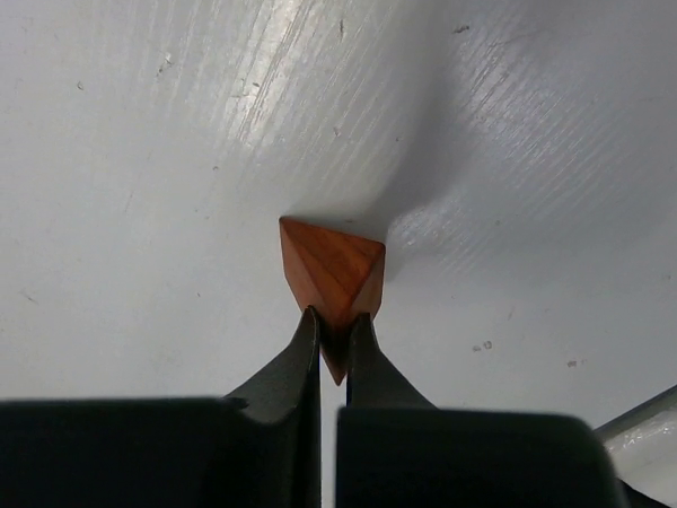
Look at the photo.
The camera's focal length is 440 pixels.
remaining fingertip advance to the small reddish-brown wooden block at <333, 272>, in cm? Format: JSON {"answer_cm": 0.9}
